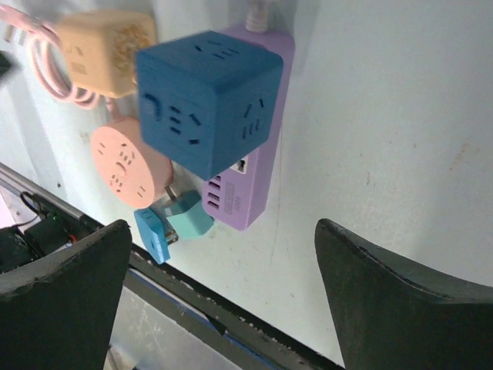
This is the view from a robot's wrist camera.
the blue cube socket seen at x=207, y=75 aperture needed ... 7.9 centimeters.
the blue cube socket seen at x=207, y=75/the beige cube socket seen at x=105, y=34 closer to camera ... The blue cube socket.
